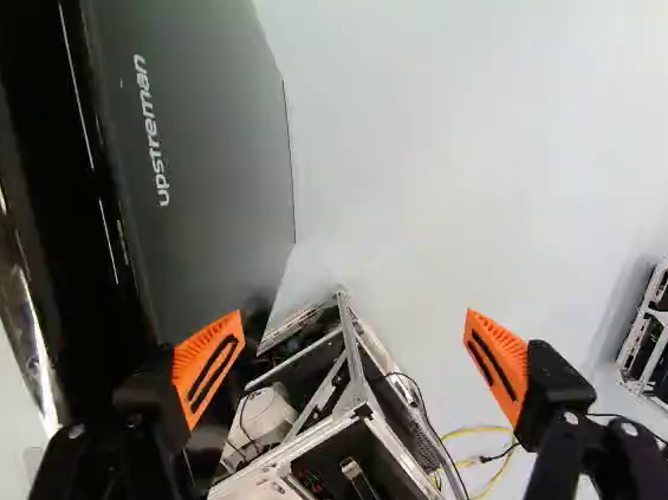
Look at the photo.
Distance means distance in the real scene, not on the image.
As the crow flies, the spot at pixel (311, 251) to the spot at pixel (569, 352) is 114.4 cm.
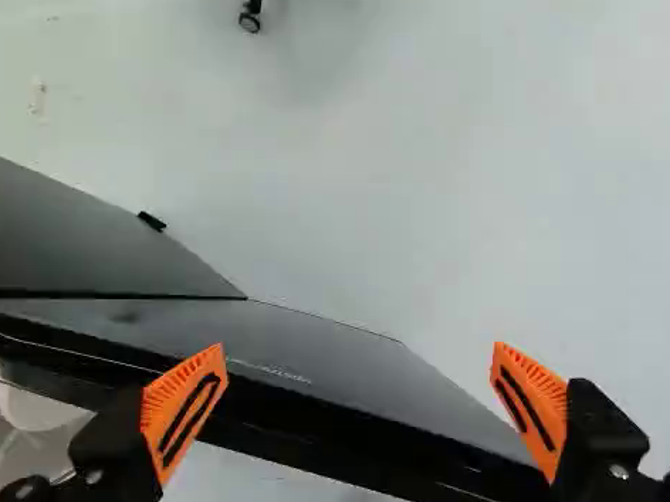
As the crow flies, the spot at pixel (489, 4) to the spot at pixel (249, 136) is 88.8 cm.
